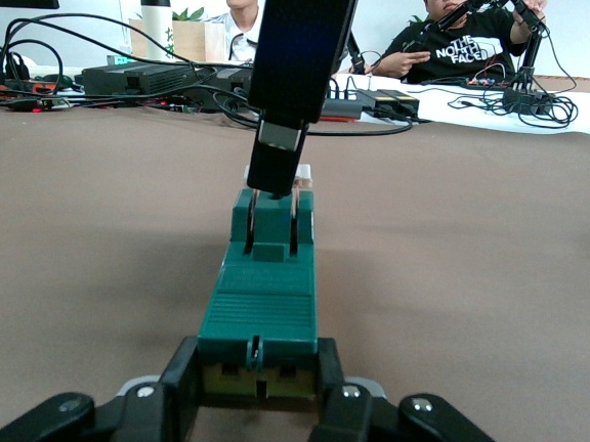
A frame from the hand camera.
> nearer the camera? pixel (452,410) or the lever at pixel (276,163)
Pixel (452,410)
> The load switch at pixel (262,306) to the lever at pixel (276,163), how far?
6.6 centimeters
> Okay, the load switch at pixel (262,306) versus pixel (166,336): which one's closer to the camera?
The load switch at pixel (262,306)
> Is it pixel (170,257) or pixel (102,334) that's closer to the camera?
Pixel (102,334)
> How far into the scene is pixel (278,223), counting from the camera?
19.5 centimeters
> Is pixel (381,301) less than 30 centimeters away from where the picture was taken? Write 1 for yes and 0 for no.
1
